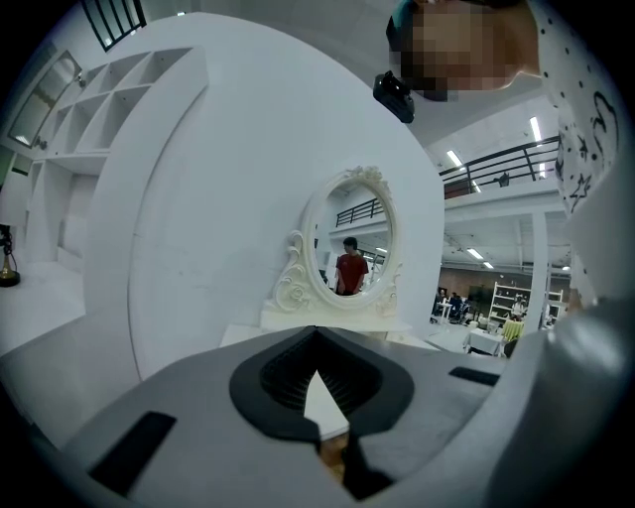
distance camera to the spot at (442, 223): 103cm
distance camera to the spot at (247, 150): 54cm
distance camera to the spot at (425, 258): 92cm
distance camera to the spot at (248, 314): 56cm
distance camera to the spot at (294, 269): 58cm
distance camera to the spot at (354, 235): 72cm
